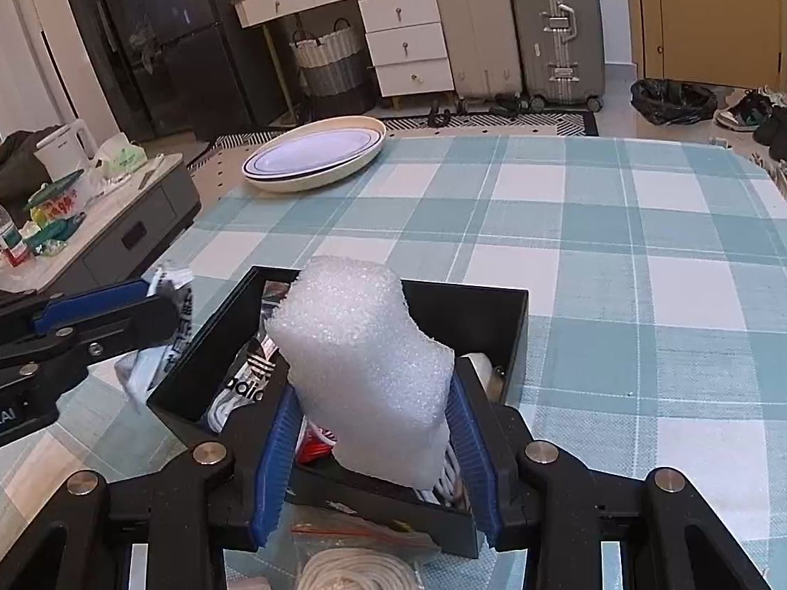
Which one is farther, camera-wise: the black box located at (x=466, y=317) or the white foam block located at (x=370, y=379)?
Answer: the black box
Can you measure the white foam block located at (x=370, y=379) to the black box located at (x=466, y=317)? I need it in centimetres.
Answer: approx. 14.8 centimetres
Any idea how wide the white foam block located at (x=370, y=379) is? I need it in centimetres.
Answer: approx. 3.7 centimetres
